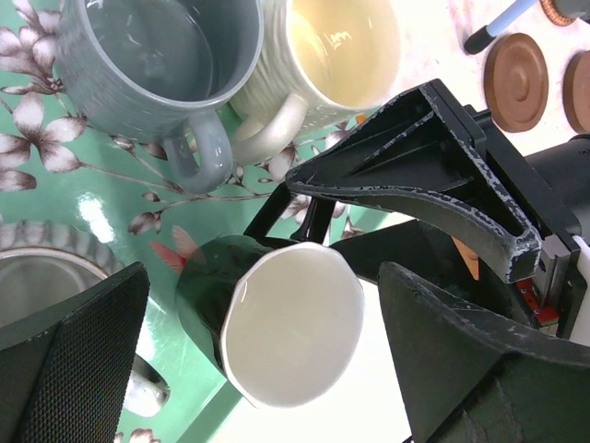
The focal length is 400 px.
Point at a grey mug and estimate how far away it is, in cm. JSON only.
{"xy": [157, 57], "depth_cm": 26.1}
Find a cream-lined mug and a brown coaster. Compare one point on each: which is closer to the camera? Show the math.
Cream-lined mug: pixel (325, 74), depth ≈ 32.0 cm
Brown coaster: pixel (515, 66), depth ≈ 44.7 cm
Depths: 32.0 < 44.7
Closer: cream-lined mug
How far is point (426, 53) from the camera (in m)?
0.389
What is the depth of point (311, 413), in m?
0.347
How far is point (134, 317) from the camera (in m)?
0.133
